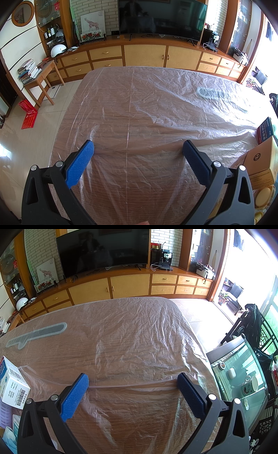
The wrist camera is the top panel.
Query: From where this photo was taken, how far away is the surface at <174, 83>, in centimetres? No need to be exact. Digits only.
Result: 16
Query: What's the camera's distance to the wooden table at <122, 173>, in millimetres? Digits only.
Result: 89
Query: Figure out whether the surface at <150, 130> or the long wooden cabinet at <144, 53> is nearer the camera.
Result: surface at <150, 130>
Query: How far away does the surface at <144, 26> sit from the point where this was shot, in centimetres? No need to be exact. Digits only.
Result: 106
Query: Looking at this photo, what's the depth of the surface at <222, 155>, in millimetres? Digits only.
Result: 93
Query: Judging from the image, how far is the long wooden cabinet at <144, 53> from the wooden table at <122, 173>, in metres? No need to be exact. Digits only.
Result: 1.42
